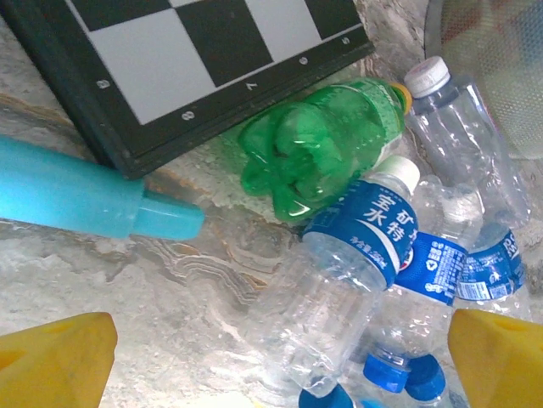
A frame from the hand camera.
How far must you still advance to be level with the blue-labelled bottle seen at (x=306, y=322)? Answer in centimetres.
5.8 centimetres.
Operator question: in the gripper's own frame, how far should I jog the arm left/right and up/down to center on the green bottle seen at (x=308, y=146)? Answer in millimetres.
Right 13 millimetres; up 29 millimetres.
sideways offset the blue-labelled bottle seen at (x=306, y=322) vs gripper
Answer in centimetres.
Right 1.4 centimetres.
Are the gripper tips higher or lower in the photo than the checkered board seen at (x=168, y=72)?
Lower.
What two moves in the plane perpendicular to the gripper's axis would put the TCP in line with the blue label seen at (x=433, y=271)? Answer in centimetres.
Right 10.5 centimetres; down 6.7 centimetres.
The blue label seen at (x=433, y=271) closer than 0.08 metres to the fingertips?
No.
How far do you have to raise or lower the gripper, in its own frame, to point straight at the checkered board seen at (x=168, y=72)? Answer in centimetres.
Up 6.1 centimetres.
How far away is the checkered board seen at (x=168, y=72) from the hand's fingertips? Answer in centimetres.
12.1 centimetres.
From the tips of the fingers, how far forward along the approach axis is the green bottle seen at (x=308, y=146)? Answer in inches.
3.3 inches.
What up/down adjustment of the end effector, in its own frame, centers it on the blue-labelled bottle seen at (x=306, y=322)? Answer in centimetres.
Down 5.5 centimetres.
